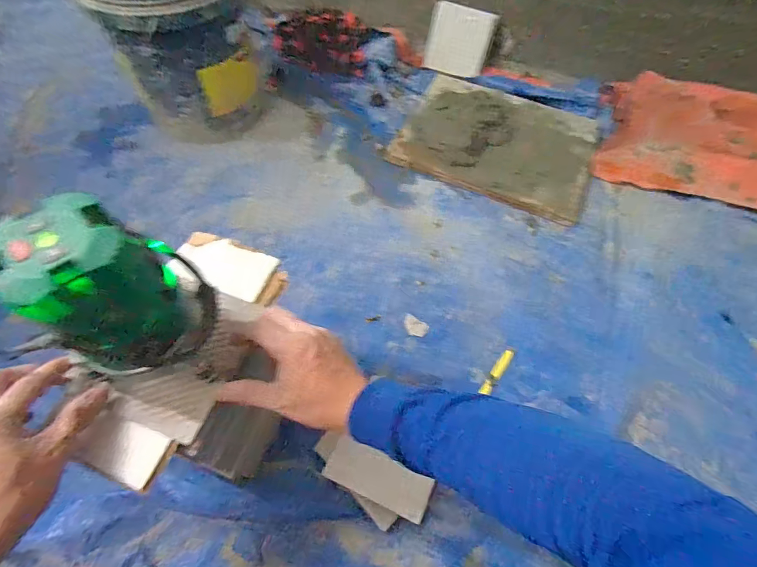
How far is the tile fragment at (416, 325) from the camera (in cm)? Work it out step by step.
Opposite edges: (403, 319), (427, 333)
Real size ~ 4.9 cm
Apparent size = sqrt((427 - 403)**2 + (333 - 319)**2) = 28 px
Focal length ~ 420 px
Depth = focal length * real size / apparent size = 420 * 4.9 / 28 = 73.5 cm
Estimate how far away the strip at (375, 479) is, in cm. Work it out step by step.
Opposite edges: (316, 445), (427, 505)
Real size ~ 18.1 cm
Apparent size = sqrt((427 - 316)**2 + (505 - 445)**2) = 126 px
Depth = focal length * real size / apparent size = 420 * 18.1 / 126 = 60.3 cm
